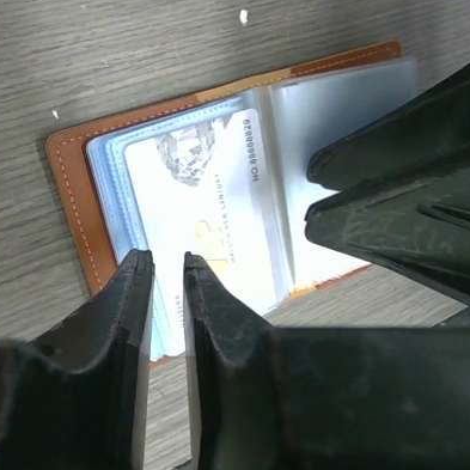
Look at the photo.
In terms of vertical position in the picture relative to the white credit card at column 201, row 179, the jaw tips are further down.
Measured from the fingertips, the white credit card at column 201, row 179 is 1.7 inches away.
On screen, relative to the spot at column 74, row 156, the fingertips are lower.
